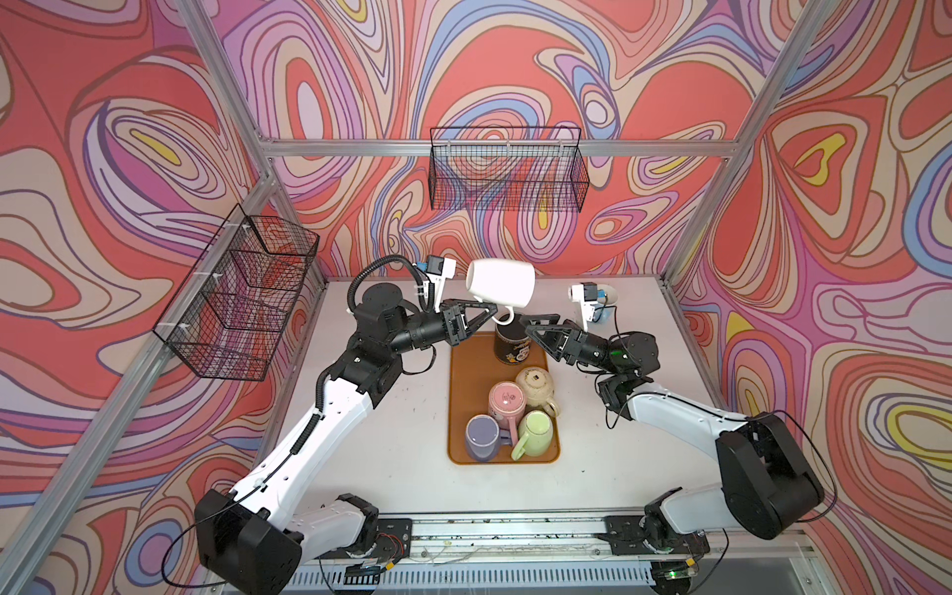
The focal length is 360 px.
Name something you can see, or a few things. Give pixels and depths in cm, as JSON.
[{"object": "beige speckled mug", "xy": [537, 384], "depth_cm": 88.2}, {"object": "pink mug", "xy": [507, 398], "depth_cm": 83.1}, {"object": "purple mug", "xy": [483, 434], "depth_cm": 81.2}]
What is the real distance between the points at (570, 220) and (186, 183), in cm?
93.7
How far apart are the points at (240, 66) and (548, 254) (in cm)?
91.9
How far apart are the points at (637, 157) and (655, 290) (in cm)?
45.2
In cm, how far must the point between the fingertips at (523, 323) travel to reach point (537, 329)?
4.5
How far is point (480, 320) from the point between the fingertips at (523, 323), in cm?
9.6
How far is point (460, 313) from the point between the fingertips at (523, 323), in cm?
13.7
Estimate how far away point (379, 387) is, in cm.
53.2
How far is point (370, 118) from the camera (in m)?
0.880
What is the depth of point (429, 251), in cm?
118.6
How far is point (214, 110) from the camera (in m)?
0.777
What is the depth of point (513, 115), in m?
0.886
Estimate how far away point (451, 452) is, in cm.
85.8
